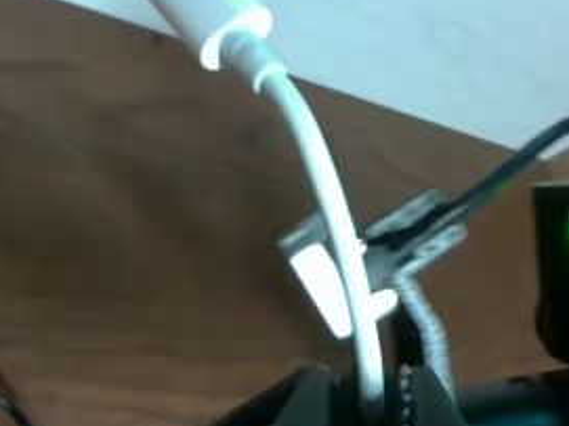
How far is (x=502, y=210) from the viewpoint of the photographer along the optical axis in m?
0.884

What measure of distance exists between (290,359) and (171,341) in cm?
10.8

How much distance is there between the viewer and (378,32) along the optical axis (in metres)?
0.682

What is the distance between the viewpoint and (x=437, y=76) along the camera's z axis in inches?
30.21

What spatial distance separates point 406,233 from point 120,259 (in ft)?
1.121

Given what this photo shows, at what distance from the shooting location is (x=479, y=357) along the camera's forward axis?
0.727 m

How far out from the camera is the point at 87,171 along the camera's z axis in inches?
21.15

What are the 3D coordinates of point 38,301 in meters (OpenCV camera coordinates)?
(-0.159, 0.057, 0.476)

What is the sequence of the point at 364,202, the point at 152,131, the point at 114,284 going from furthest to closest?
the point at 364,202 > the point at 152,131 > the point at 114,284

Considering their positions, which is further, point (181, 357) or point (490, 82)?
point (490, 82)

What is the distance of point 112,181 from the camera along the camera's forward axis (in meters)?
0.548

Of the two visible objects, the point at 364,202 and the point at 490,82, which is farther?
the point at 490,82

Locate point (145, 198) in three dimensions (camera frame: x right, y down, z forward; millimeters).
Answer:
(-107, -13, 558)

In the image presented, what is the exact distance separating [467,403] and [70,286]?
33.5cm

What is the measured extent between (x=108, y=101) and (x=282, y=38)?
19.0cm

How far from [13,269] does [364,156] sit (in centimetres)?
39.4

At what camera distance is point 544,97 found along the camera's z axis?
846 mm

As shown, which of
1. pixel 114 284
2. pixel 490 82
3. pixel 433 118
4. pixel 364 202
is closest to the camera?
pixel 114 284

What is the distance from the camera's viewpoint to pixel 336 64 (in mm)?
721

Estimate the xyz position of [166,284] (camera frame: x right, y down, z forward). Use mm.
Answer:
(-86, 53, 538)

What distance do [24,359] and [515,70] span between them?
1.980 feet

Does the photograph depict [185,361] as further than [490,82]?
No

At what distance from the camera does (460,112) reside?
0.849 metres
